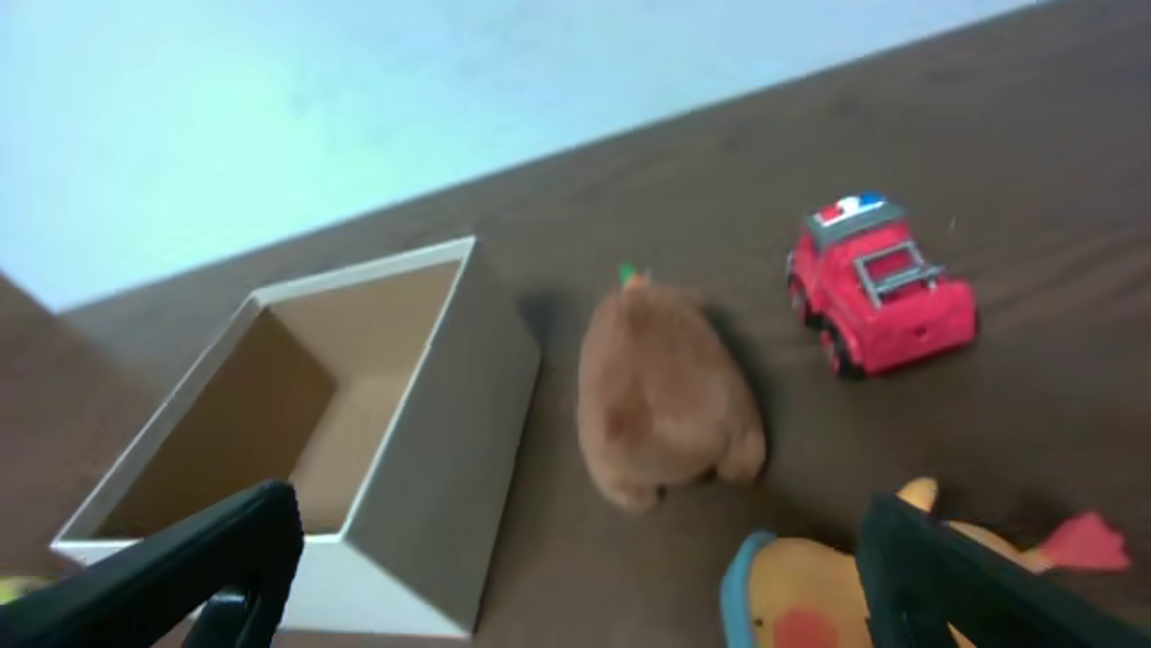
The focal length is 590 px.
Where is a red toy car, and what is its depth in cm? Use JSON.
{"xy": [892, 314], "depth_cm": 25.1}
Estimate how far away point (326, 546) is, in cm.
21.7
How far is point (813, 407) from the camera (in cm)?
29.1
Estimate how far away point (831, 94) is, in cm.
49.0
